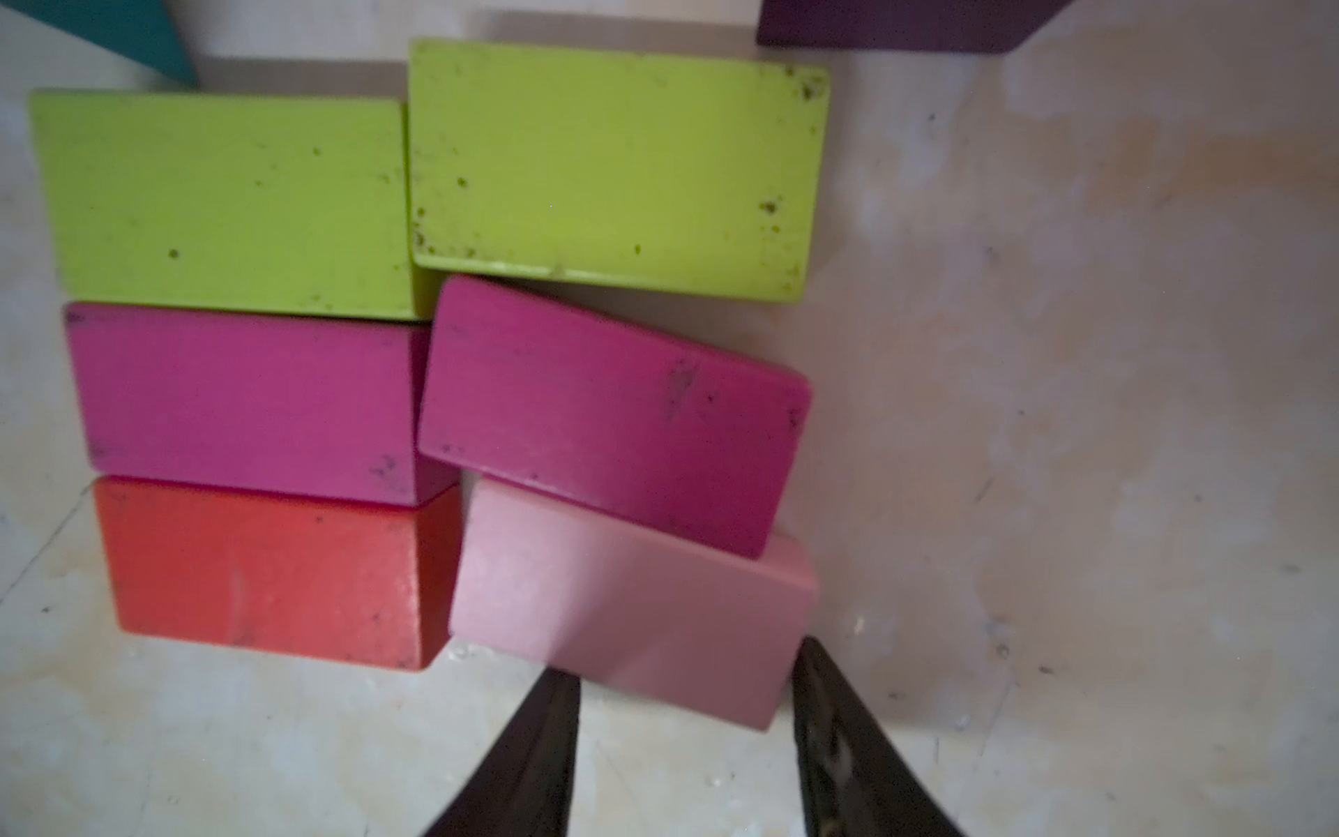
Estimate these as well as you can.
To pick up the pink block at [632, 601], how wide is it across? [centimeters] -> 2.9 cm
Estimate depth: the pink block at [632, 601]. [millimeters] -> 80 mm
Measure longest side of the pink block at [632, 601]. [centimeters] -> 6.0 cm
